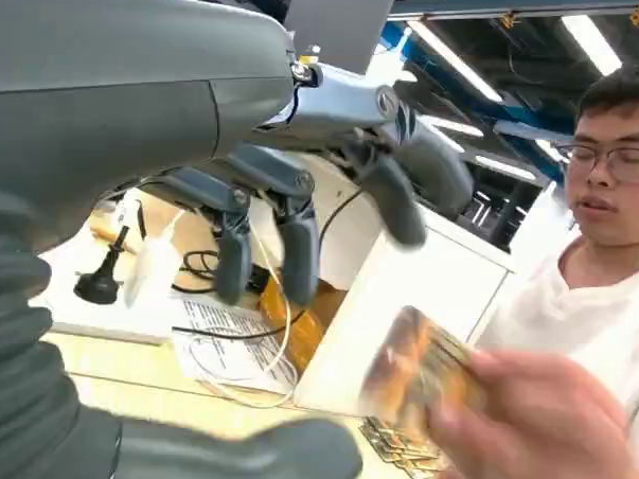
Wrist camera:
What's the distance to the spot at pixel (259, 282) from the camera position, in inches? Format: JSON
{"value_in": 28.7}
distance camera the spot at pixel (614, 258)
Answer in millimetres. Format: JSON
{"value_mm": 567}
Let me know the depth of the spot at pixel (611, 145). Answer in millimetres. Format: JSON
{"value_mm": 494}
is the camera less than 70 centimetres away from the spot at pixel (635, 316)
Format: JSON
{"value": true}
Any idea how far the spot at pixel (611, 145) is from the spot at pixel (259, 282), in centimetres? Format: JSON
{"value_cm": 52.3}
